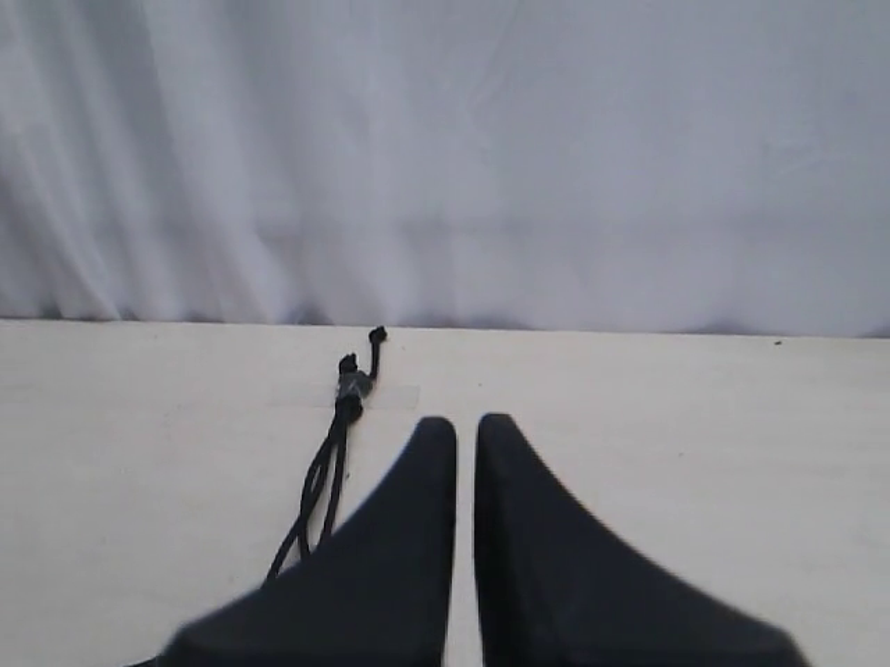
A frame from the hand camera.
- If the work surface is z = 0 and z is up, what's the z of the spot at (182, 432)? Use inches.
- Its height is 0.0 inches.
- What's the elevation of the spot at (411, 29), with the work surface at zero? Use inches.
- Its height is 11.5 inches.
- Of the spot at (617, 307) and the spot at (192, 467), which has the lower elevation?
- It's the spot at (192, 467).
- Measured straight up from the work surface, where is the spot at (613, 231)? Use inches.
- It's 4.2 inches up.
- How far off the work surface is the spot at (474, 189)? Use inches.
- Its height is 5.9 inches.
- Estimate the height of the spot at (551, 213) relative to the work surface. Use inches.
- It's 4.9 inches up.
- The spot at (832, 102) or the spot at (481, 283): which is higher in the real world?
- It's the spot at (832, 102).
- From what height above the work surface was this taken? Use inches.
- The camera is at 15.2 inches.
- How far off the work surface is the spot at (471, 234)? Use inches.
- It's 4.1 inches up.
